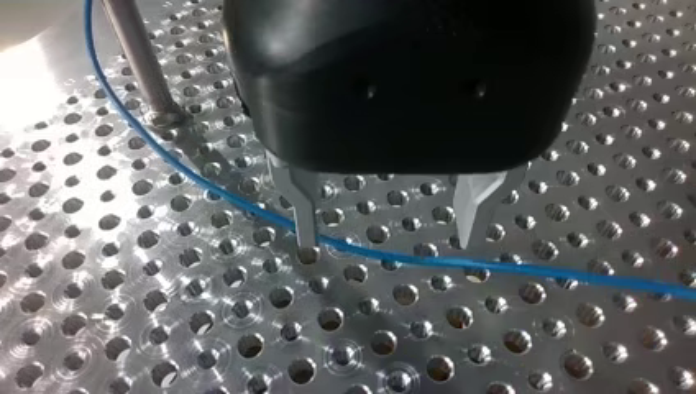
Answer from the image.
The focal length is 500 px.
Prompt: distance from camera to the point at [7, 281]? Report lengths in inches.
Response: ~7.4 in.

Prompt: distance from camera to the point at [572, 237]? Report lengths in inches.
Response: ~7.7 in.

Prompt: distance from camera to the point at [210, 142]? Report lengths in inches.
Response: ~9.0 in.

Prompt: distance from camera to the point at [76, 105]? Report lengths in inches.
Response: ~9.7 in.

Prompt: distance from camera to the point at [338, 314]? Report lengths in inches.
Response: ~7.0 in.

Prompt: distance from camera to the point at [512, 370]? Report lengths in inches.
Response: ~6.4 in.

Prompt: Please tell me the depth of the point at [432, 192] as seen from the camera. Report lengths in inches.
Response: ~8.2 in.

